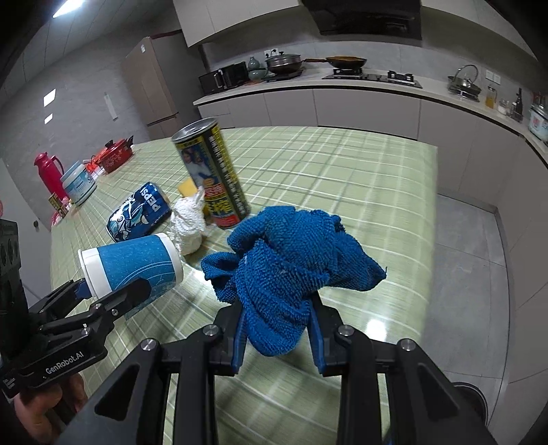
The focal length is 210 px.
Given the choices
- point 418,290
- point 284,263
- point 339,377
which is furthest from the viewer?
point 418,290

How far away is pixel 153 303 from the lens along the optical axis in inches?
8.26

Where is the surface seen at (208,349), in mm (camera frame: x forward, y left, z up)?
(67, 25, -42)

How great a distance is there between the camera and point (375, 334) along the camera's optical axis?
0.143 meters

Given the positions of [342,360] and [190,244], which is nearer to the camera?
[342,360]

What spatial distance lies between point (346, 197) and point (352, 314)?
14.9 centimetres

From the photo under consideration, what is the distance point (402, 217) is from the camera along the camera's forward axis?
8.32 inches

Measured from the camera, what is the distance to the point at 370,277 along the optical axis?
103 millimetres

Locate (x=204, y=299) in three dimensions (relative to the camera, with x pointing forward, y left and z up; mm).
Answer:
(202, 74, -65)

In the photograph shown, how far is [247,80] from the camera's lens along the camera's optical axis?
5.713 ft

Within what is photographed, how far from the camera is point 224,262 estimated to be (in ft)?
0.398

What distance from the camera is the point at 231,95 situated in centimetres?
157.3

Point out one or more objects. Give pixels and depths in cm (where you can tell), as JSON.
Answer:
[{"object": "crumpled blue cloth", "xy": [291, 260], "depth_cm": 9.2}, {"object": "white tub", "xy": [79, 183]}, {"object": "red flask", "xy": [50, 173]}]

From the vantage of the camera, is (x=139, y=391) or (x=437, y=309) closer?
(x=139, y=391)

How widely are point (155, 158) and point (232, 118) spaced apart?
4.961 feet

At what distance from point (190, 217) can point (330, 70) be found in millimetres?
1997

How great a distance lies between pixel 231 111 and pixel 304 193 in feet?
6.163

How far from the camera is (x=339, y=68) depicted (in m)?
1.183
